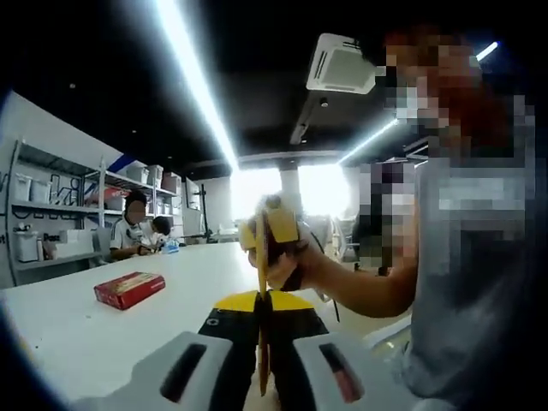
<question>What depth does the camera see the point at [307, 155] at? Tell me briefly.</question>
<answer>From the lens, the point at [307, 155] is about 463.6 cm away.</answer>
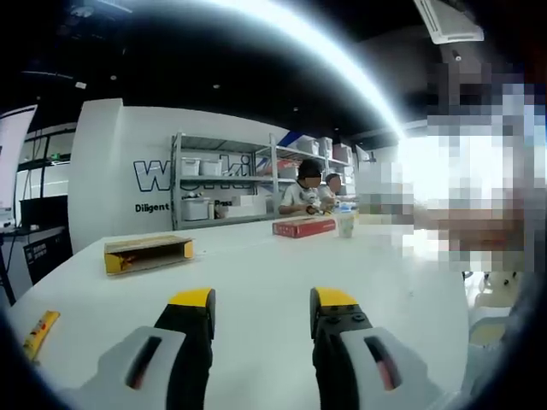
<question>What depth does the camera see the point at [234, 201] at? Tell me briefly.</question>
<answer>From the lens, the point at [234, 201] is about 264.0 cm away.</answer>
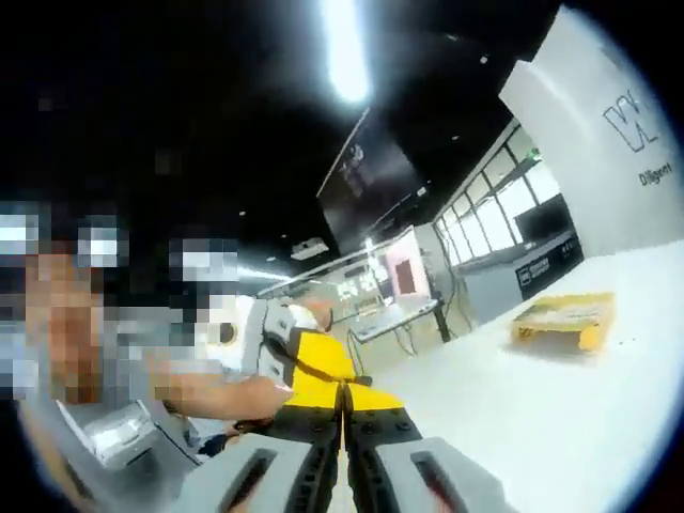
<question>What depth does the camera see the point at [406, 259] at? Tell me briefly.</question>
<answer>From the lens, the point at [406, 259] is about 75.1 cm away.</answer>
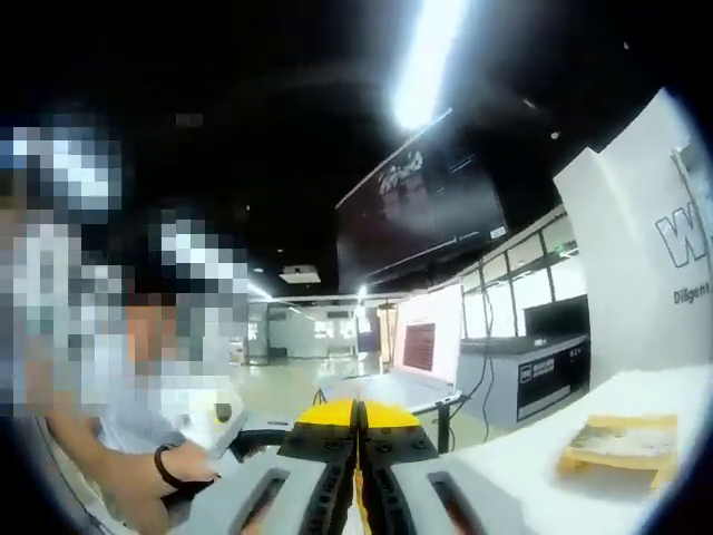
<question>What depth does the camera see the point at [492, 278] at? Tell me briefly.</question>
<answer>From the lens, the point at [492, 278] is about 435.8 cm away.</answer>
